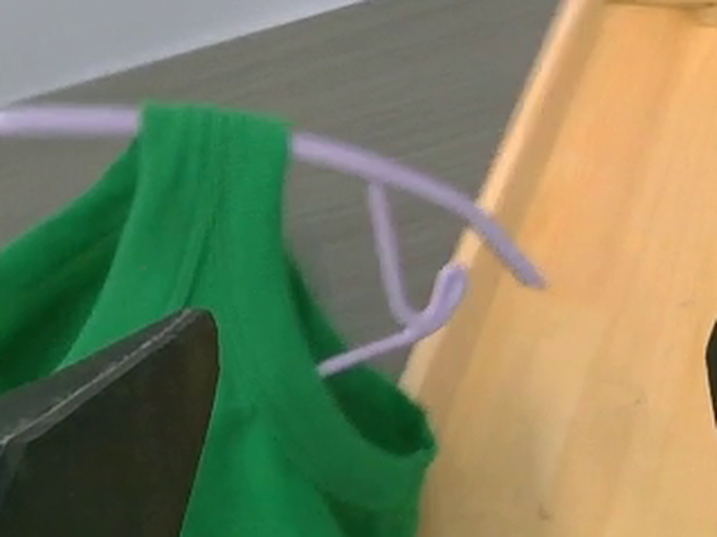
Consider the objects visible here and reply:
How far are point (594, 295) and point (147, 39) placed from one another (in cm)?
51.5

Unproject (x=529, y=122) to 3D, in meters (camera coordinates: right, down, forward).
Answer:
(0.123, -0.105, 0.618)

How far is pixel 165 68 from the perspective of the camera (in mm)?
893

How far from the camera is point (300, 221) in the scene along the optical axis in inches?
28.36

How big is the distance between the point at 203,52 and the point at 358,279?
0.34 meters

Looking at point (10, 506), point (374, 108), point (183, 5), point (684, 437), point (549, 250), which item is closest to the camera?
point (10, 506)

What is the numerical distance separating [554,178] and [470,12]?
0.22 m

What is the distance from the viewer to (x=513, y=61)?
730 millimetres

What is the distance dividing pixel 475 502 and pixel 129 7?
56.0 centimetres

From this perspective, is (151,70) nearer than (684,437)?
No

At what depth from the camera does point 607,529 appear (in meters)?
0.50

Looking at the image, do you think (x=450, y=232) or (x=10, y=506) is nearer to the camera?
(x=10, y=506)

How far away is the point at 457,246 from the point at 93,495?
55.5 cm

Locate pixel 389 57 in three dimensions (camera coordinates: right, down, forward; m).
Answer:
(0.029, -0.189, 0.786)

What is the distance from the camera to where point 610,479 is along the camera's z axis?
516 mm

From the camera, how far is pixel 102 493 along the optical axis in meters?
0.11

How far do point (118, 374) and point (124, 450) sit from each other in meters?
0.01

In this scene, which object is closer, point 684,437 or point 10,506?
point 10,506

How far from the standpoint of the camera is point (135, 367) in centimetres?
12.3

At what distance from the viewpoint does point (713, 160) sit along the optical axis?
601 millimetres

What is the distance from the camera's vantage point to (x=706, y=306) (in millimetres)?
547

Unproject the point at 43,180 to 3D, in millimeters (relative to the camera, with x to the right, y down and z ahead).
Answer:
(-293, -83, 869)

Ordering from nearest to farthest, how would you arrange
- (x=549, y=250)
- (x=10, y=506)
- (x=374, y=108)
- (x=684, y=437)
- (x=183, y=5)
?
(x=10, y=506) < (x=684, y=437) < (x=549, y=250) < (x=374, y=108) < (x=183, y=5)
